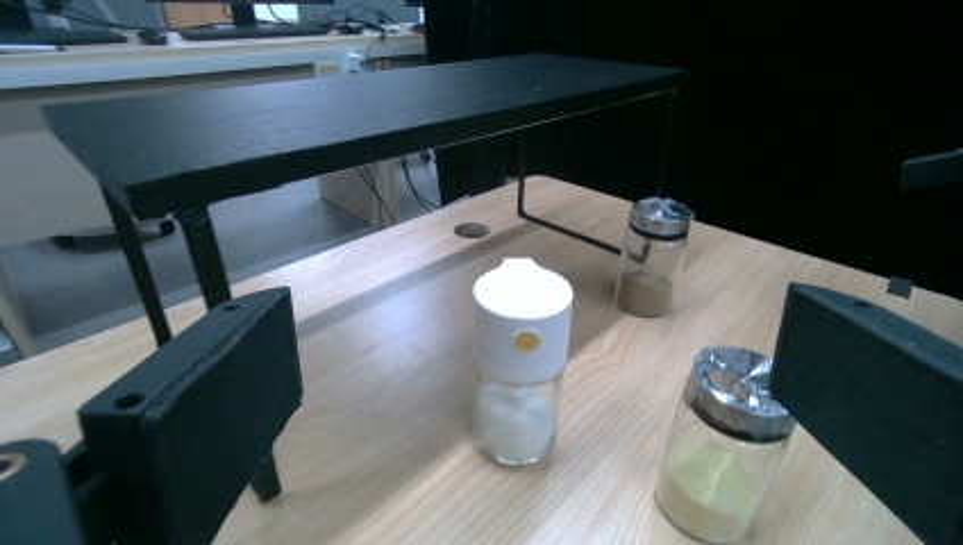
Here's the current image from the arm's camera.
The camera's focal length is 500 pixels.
width of the white-capped jar at (521, 362)? Report lengths in inches.
2.3 inches
Whats the length of the white-capped jar at (521, 362)
Report lengths in inches.
5.7 inches
What's the z-distance of the yellow jar at (723, 443) from the camera? Report lengths in inches.
10.5 inches
Need to know the nearer one: the brown jar at (652, 257) or the white-capped jar at (521, 362).
The white-capped jar
